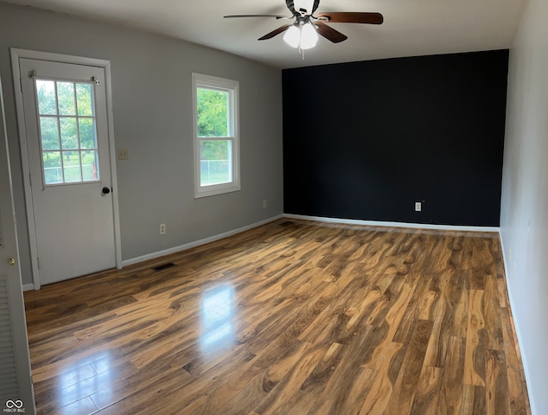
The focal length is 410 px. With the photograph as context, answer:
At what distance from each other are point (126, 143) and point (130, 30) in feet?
3.68

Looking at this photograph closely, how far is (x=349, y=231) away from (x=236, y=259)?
2.02 m

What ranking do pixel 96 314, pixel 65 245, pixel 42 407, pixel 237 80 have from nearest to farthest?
pixel 42 407, pixel 96 314, pixel 65 245, pixel 237 80

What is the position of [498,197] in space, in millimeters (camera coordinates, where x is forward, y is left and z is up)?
(5486, -3041, 135)

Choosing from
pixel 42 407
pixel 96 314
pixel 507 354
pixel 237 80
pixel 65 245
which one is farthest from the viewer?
pixel 237 80

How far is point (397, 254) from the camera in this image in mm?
4665

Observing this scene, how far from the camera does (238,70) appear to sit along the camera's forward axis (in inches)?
218

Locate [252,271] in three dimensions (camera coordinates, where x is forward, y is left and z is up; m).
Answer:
(4.11, 0.21, -0.65)

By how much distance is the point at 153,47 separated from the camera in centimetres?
431

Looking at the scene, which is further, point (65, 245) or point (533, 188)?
point (65, 245)

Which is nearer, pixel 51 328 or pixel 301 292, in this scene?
pixel 51 328

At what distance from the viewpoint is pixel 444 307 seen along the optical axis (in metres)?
3.18

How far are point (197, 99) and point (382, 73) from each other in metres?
2.71

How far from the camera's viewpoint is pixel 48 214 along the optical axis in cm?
363

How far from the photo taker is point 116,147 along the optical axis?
4.05 meters

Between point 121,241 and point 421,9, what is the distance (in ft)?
11.8

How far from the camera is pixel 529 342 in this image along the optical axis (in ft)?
7.05

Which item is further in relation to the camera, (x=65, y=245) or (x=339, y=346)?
(x=65, y=245)

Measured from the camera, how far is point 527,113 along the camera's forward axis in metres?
2.87

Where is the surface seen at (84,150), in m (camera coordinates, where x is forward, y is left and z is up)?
(3.82, 1.79, 0.53)

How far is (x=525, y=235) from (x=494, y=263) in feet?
6.14

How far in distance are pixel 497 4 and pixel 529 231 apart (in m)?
2.11

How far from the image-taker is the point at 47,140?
11.7 feet
